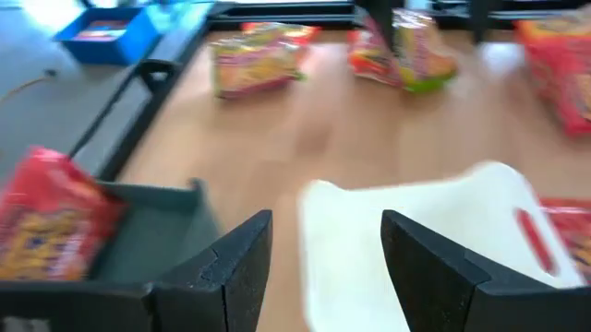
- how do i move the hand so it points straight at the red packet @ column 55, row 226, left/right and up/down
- Left 10.2 inches / down 4.1 inches.
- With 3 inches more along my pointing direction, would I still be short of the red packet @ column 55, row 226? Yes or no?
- Yes.
